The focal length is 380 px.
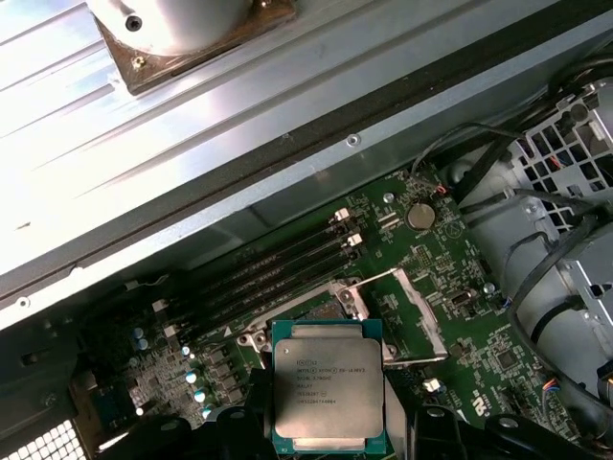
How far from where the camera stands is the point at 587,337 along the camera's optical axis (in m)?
0.288

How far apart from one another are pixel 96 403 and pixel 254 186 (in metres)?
0.229

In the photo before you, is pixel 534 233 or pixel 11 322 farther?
pixel 534 233

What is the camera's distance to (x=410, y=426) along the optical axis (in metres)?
0.105

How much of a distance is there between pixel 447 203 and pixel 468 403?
149mm

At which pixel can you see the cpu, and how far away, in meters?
[328, 384], 0.146 meters

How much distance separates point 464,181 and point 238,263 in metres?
0.190

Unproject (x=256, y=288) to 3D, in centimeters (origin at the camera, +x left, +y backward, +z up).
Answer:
(3.8, -28.6, -4.1)

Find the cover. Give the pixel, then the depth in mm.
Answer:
[421, 312], 282 mm

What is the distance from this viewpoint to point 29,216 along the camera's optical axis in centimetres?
30.8

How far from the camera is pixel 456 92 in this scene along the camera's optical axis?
14.4cm

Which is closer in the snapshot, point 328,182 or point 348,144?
point 348,144

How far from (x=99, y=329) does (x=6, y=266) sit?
0.327 ft

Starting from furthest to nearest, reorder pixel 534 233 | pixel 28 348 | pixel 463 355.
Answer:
pixel 534 233, pixel 463 355, pixel 28 348

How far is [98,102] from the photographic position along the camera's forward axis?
0.313 m

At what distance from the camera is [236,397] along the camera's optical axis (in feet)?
0.896

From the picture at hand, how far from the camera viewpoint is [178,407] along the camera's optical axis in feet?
0.920

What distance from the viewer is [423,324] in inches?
11.08

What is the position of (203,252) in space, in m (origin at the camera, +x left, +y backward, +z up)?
(0.069, -0.255, -0.012)
